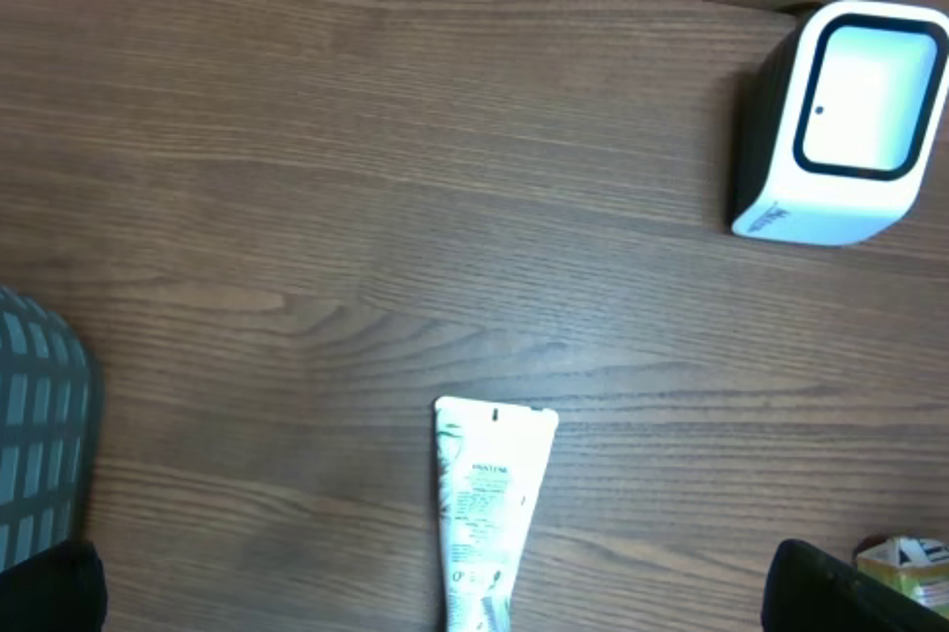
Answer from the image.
Q1. What's the lateral misalignment of the white tube relative to the jaws? Round it.
A1. 4cm right

Q2. In this picture, the green packet is left of the gripper or right?
A2. Right

Q3. Report the depth value at the white tube. Round it.
A3. 39cm

Q4. Determine the axial distance between the fingertips and the green packet. Round it.
A4. 21cm

